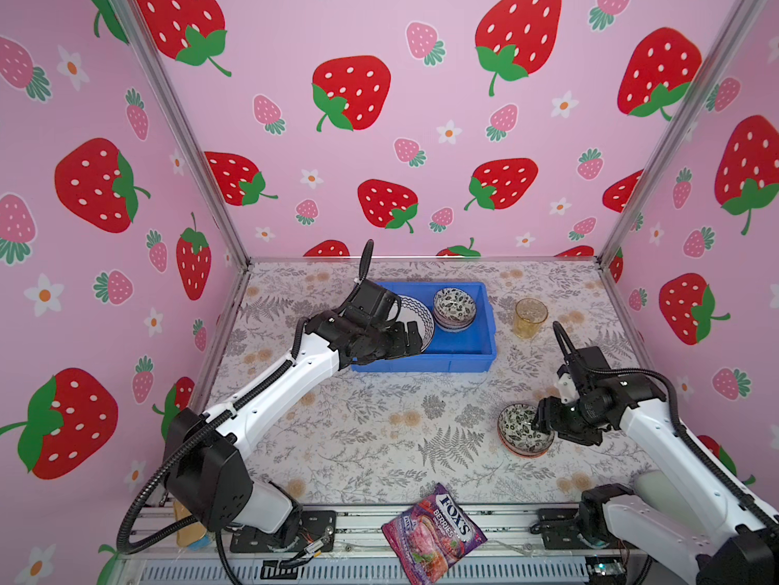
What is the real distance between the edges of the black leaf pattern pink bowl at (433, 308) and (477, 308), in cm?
11.8
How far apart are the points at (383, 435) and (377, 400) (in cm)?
8.8
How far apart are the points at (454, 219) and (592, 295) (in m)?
0.480
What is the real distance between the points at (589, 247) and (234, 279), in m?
1.177
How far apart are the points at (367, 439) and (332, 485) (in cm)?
11.9
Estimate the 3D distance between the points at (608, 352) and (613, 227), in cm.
41.3
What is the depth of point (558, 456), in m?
0.852
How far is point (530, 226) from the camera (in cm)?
119.7
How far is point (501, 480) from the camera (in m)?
0.821
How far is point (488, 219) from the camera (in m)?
1.170
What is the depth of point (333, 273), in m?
1.211
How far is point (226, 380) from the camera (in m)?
0.974
